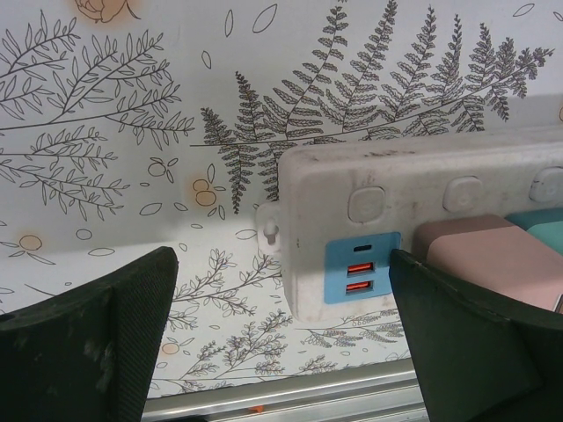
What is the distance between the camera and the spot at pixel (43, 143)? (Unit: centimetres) 13 centimetres
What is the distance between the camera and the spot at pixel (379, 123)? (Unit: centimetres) 15 centimetres
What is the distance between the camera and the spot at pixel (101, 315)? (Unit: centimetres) 9 centimetres
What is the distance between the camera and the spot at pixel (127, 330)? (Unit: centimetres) 10 centimetres
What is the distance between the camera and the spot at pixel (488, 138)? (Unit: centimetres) 15 centimetres
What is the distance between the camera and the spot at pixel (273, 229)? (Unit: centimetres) 17 centimetres
